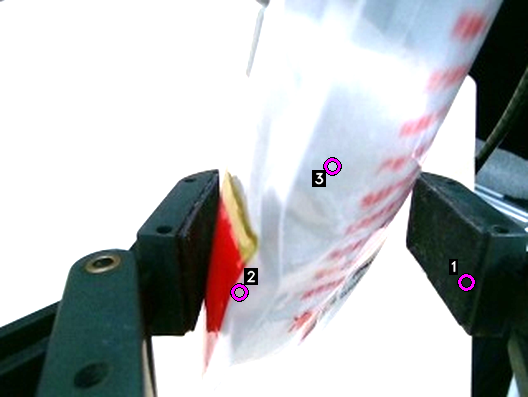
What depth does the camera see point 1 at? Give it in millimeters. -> around 79 mm
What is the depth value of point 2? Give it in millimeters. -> around 89 mm
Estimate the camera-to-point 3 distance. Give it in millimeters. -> around 84 mm
